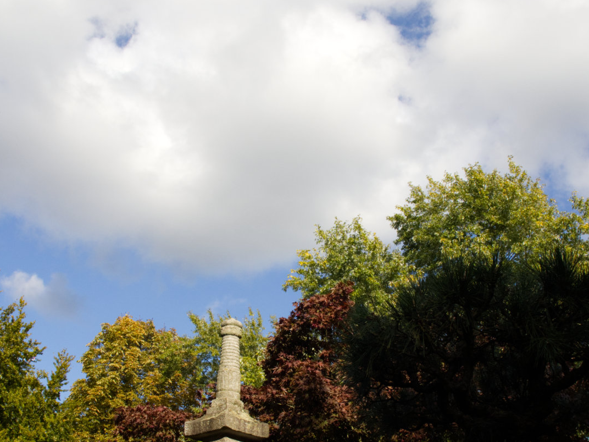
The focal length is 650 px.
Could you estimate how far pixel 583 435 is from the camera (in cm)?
1170

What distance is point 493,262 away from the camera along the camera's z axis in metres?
8.87

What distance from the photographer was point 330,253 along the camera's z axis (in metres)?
26.8

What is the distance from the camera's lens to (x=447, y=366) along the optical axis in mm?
9039

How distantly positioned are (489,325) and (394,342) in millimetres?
1294

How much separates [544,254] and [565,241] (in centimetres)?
1507

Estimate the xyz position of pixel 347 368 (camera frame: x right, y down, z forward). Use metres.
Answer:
(0.77, 2.15, 9.50)

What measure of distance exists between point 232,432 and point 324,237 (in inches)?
629

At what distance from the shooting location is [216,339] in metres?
30.6

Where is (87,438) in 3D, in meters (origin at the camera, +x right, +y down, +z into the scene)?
(-7.91, 8.30, 24.40)

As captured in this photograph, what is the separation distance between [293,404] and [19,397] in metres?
10.2

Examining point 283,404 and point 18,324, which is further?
point 18,324

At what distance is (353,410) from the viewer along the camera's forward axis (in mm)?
15058

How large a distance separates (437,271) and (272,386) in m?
8.18

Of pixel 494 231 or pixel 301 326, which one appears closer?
pixel 301 326

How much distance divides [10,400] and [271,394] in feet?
32.6

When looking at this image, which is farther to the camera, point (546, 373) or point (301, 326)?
point (301, 326)

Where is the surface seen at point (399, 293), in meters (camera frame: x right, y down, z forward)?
(1.43, 1.00, 8.97)

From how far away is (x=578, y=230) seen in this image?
77.3 feet

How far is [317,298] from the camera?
1749cm

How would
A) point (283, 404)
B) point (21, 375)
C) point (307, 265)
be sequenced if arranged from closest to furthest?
point (283, 404) < point (21, 375) < point (307, 265)

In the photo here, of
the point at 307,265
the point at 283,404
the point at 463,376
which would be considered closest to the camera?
the point at 463,376

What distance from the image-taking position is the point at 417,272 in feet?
72.4
